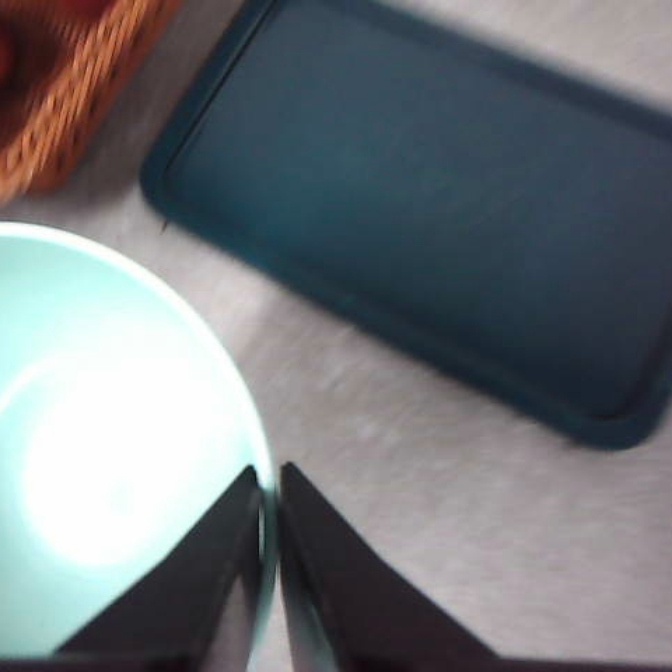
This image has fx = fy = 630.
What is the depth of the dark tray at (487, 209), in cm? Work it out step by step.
True size: about 15.6 cm
Edge pixels: (379, 334), (521, 59)
Apparent size = sqrt((521 - 379)^2 + (334 - 59)^2) = 309 px
Depth = focal length * true size / apparent size = 630 * 15.6 / 309 = 31.8 cm
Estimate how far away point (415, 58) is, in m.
0.32
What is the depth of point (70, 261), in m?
0.14
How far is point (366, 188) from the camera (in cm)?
30.9
